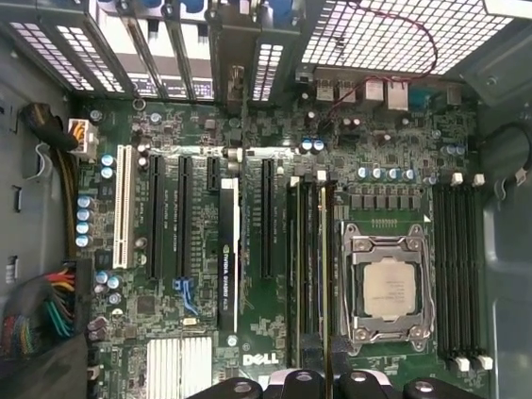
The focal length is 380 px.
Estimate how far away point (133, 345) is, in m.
0.262
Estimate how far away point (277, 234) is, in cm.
28.7
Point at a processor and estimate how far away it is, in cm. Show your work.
Location: (390, 290)
Opposite edges: (390, 257), (390, 320)
Apparent size = 320 - 257 = 63 px
Physical size ≈ 4.9 cm
Depth = focal length * physical size / apparent size = 380 * 4.9 / 63 = 29.6 cm
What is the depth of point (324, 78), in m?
0.283
